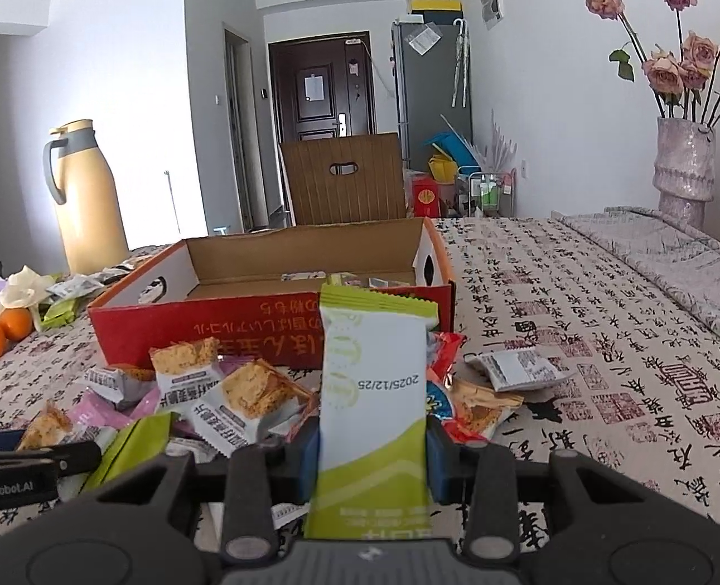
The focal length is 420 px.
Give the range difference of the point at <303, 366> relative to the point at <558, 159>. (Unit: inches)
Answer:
-45.2 inches
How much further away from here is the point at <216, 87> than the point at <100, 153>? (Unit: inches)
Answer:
92.0 inches
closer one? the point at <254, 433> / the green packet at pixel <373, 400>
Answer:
The green packet at pixel <373, 400>
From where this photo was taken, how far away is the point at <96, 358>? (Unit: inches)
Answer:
15.1 inches
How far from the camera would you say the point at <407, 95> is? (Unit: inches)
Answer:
115.1 inches
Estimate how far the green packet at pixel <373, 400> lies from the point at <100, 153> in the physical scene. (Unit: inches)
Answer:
32.7 inches
